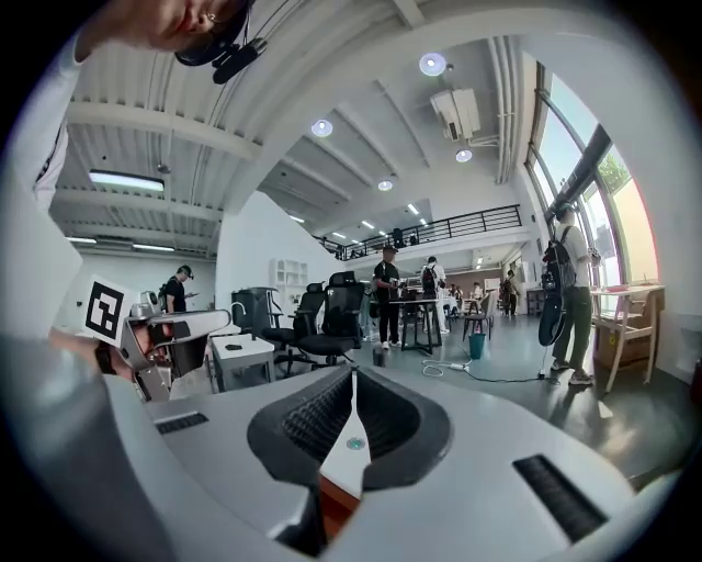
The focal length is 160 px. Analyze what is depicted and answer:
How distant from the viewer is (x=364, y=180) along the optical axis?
709.9 cm

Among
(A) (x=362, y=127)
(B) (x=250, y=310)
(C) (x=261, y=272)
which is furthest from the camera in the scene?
(A) (x=362, y=127)

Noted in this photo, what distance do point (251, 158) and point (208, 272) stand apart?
16.086ft

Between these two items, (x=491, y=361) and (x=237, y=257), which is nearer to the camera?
(x=491, y=361)

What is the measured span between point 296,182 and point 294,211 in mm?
1731

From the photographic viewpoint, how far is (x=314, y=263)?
505.3 cm

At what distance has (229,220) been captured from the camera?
2.592 m

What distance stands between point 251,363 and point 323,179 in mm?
7915

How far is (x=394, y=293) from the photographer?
8.720ft

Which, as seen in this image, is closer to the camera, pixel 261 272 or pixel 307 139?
pixel 261 272

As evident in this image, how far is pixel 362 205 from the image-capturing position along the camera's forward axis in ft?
26.661

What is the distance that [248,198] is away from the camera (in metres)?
2.146

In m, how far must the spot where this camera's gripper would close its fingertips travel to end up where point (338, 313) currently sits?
1.830

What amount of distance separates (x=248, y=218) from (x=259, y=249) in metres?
0.781

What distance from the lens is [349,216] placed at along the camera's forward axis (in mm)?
8610

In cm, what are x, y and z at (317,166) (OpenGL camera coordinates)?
(-160.0, 497.4, -617.2)

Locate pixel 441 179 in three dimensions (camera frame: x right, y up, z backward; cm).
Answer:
(364.6, 431.1, -583.2)

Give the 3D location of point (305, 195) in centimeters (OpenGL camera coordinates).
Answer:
(-253.8, 443.1, -776.6)

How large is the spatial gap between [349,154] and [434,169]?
145.01 inches

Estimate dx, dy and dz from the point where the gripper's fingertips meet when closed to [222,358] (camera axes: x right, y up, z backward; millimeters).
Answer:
(-924, -484, -808)

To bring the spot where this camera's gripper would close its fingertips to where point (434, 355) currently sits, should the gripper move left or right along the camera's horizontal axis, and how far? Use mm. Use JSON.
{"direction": "right", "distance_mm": 1170}

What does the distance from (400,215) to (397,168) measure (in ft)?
8.209

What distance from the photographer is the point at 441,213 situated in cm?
605.8

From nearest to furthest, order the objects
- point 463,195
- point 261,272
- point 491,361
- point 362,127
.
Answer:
1. point 491,361
2. point 261,272
3. point 362,127
4. point 463,195

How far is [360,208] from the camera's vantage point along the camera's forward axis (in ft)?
26.915

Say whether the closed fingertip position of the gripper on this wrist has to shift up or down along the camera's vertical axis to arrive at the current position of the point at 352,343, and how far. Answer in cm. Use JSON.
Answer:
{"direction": "down", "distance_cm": 52.1}

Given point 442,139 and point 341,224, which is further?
point 341,224
